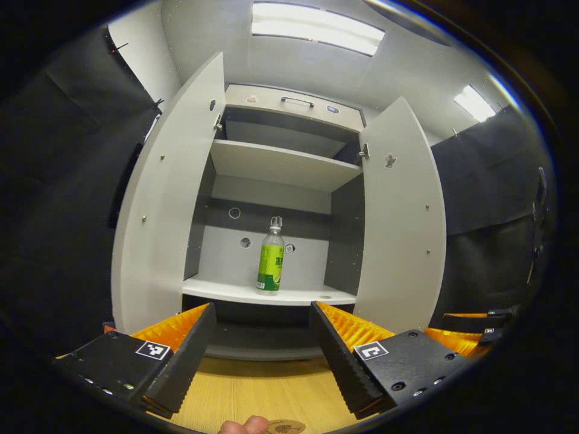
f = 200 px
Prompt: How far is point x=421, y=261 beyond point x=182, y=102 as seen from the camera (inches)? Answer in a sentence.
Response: Depth difference is 3.7 in.

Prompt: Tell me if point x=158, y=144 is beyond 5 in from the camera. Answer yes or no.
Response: Yes.

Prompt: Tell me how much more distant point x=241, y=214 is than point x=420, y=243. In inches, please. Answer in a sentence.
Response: Point x=241, y=214 is farther by 14.3 in.

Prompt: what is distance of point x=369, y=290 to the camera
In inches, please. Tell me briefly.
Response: Roughly 16.9 in.

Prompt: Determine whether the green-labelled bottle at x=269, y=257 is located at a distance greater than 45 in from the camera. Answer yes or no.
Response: No.

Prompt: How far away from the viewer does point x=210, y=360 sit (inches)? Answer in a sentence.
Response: The camera is 12.4 in from point x=210, y=360.

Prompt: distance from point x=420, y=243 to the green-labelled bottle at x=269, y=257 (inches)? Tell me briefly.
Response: 13.7 in

